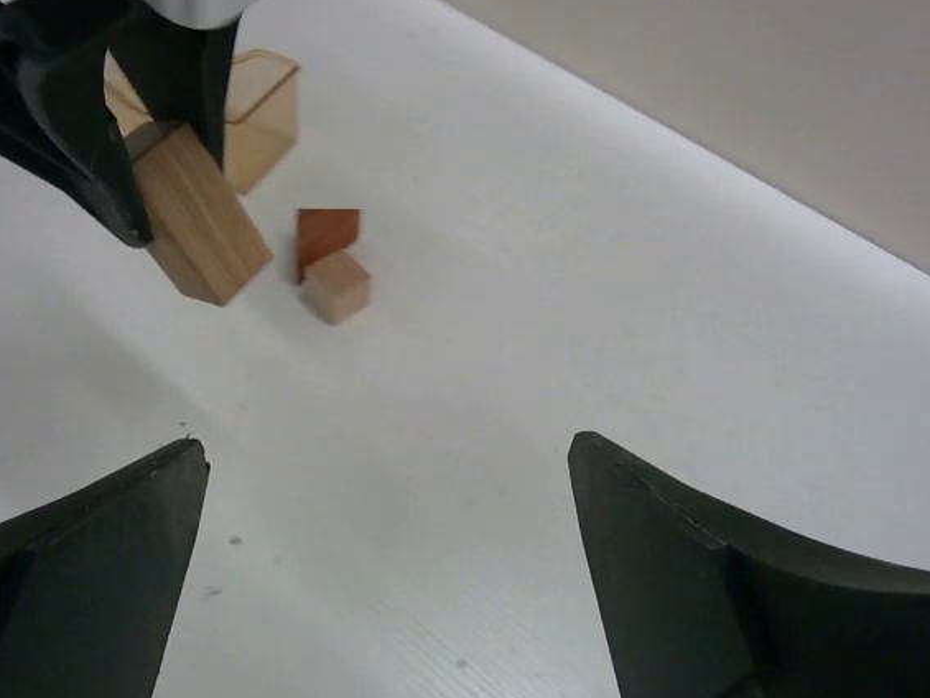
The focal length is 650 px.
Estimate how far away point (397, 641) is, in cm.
31.8
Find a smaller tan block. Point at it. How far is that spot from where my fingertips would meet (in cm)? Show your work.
Where the fingertips would meet: at (386, 449), depth ≈ 14.9 cm
Smaller tan block: at (334, 282), depth ≈ 39.8 cm
Forward = object depth - fingertip depth = 39.8 - 14.9 = 24.9 cm
Right of the fingertips ≈ -4.0 cm
Down from the fingertips ≈ -7.0 cm
Straight-line distance = sqrt(forward^2 + right^2 + down^2) = sqrt(24.9^2 + (-4.0)^2 + (-7.0)^2) = 26.2 cm
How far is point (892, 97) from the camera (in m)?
0.443
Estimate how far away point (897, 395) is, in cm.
42.7
